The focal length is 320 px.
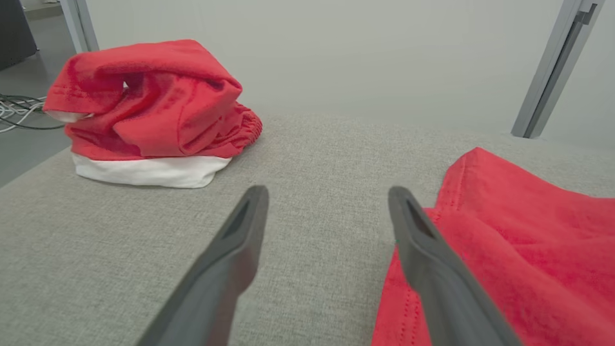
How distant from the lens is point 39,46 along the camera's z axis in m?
1.917

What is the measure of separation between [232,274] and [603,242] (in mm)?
237

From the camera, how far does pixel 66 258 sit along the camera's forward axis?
8.31 inches

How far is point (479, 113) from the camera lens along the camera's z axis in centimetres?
63.3

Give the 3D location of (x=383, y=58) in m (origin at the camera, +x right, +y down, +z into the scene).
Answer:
(0.154, -0.232, 0.628)

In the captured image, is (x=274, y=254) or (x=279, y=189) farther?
(x=279, y=189)

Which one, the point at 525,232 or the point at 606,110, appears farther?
the point at 606,110

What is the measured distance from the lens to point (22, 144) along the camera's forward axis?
1.059 meters

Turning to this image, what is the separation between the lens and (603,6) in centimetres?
47.7

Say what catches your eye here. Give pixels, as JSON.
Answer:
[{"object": "garment", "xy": [570, 286]}]

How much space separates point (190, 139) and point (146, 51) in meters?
0.086

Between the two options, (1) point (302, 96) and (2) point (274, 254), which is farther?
(1) point (302, 96)

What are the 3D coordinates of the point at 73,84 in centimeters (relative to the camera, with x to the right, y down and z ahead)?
(-18.1, -6.9, 25.5)

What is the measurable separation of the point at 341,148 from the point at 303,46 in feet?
1.378

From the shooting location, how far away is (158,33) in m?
0.736

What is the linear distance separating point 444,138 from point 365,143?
94 mm

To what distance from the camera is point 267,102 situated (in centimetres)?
75.9

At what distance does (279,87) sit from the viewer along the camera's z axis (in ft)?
2.393
